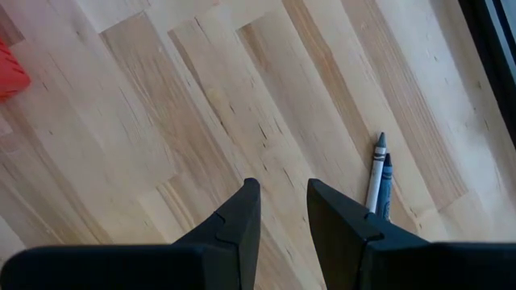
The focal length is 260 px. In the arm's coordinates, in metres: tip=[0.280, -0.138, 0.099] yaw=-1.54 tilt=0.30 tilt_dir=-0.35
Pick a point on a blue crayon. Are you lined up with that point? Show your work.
Blue crayon: at (385, 190)
Spot straight below the gripper: (261, 157)
Offset right in the picture ≈ 0.110 m
Offset up in the picture ≈ -0.031 m
Picture right, in the arm's axes = (cos(yaw), sin(yaw)) = (cos(-1.54), sin(-1.54)) = (0.031, -1.000)
Picture up, in the arm's axes = (-sin(yaw), cos(yaw)) = (1.000, 0.031)
Move = offset right * picture right + offset up * picture up = 0.110 * (0.031, -1.000) + (-0.031) * (1.000, 0.031) = (-0.028, -0.111) m
Target = tip + move = (0.280, -0.138) + (-0.028, -0.111) = (0.252, -0.249) m
Distance to move = sqrt((-0.028)^2 + (-0.111)^2) = 0.114 m
Lined up (within 0.02 m)? 0.114 >= 0.02, so no
